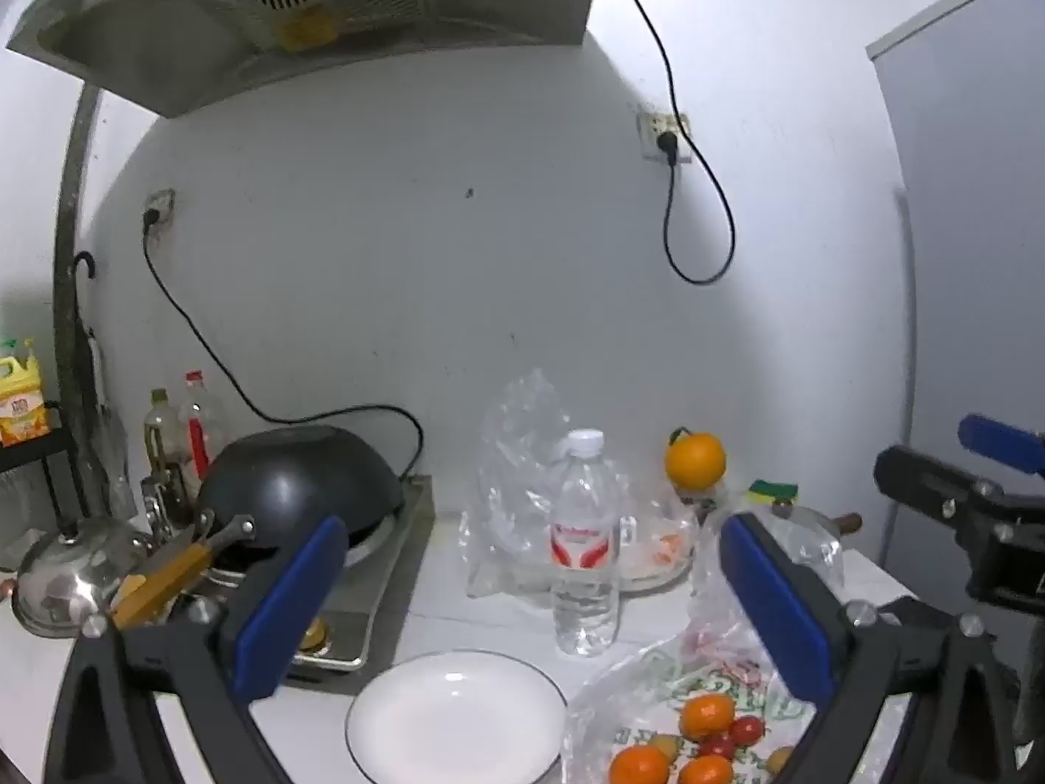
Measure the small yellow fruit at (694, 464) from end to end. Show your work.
True span ≈ 8.8 cm
Endpoints: (691, 492), (699, 433)
Span in the image = sqrt((699 - 691)^2 + (492 - 433)^2) = 60 px
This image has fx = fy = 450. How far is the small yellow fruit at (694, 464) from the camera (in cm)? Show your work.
Distance from the camera = focal length * true span / span in the image = 450 * 8.8 / 60 = 66.0 cm
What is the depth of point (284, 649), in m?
0.07
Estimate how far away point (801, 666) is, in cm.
6.3
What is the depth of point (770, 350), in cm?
71.9
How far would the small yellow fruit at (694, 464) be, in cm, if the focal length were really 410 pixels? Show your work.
Distance from the camera = focal length * true span / span in the image = 410 * 8.8 / 60 = 60.1 cm
